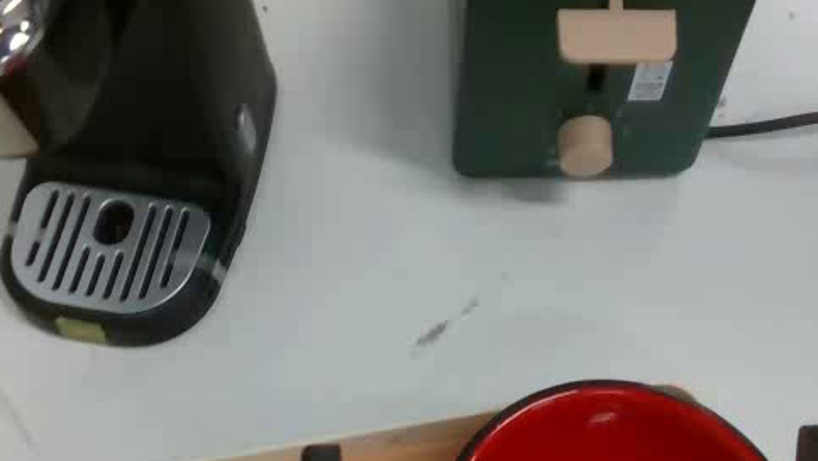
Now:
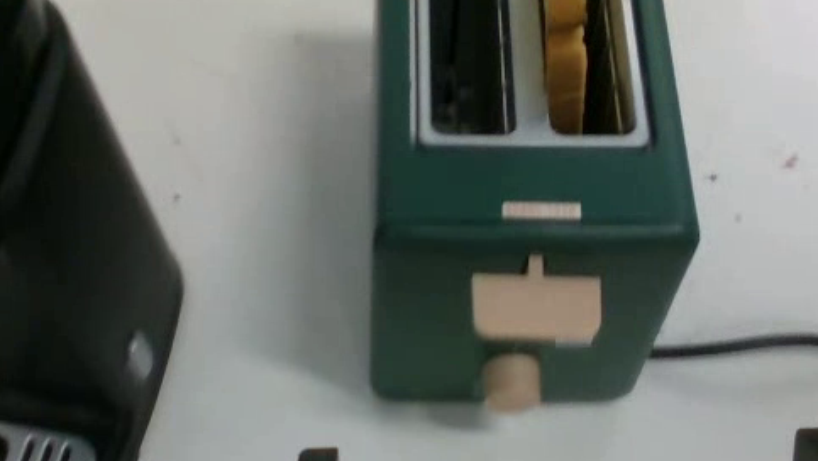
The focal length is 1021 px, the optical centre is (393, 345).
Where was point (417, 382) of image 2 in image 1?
[497, 152]
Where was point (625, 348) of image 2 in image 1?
[691, 109]
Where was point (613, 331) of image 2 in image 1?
[682, 85]
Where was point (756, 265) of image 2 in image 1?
[808, 56]
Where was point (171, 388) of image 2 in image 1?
[271, 171]
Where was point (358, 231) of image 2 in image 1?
[435, 34]
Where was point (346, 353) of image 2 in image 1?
[428, 139]
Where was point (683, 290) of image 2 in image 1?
[740, 80]
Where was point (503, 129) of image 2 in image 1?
out of view
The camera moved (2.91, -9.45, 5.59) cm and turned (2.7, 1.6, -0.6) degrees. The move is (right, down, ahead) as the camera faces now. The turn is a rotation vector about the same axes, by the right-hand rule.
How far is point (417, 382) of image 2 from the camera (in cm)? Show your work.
Same point in image 1: (497, 152)
Lens distortion: small
Corrected for the turn = (497, 152) rotated by (-2.7, -1.6, 0.6) degrees = (469, 203)
Parallax in y = 203 − 382 = -179 px
Pixels from centre = 203 − 345 = -142 px
Depth = (focal length × move down − pixels from centre × move ahead) ÷ parallax = (1021 × (-9.45) − (-142) × 5.59) ÷ (-179) = (-9648.45 − (-793.78)) ÷ (-179) = -8854.67 ÷ (-179) = 49.5 cm
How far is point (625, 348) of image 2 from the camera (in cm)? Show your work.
Same point in image 1: (691, 109)
Lens distortion: small
Corrected for the turn = (691, 109) rotated by (-2.7, -1.6, 0.6) degrees = (660, 164)
Parallax in y = 164 − 348 = -184 px
Pixels from centre = 164 − 345 = -181 px
Depth = (focal length × move down − pixels from centre × move ahead) ÷ parallax = (1021 × (-9.45) − (-181) × 5.59) ÷ (-184) = (-9648.45 − (-1011.79)) ÷ (-184) = -8636.66 ÷ (-184) = 46.9 cm
